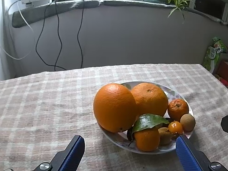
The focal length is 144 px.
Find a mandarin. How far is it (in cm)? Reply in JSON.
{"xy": [177, 106], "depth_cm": 23.9}
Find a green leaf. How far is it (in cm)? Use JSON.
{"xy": [149, 121], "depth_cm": 18.8}
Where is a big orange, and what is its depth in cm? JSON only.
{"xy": [114, 107], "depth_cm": 18.4}
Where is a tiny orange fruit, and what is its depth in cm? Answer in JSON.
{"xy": [175, 127], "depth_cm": 21.6}
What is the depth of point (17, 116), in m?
0.24
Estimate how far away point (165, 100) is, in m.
0.24
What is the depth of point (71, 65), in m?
0.66
